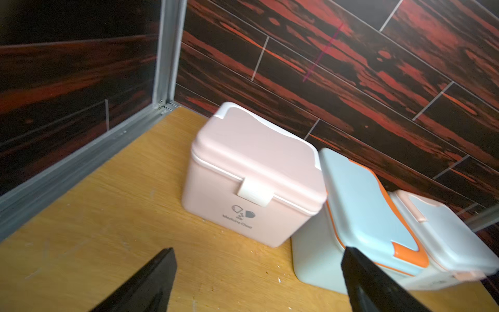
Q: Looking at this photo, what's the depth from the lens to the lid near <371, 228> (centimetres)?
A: 25.0
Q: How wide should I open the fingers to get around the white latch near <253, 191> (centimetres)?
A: 3.1
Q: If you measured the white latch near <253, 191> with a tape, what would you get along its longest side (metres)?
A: 0.047
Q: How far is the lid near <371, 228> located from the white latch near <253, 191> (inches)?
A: 6.9
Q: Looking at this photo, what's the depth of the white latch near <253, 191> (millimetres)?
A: 246
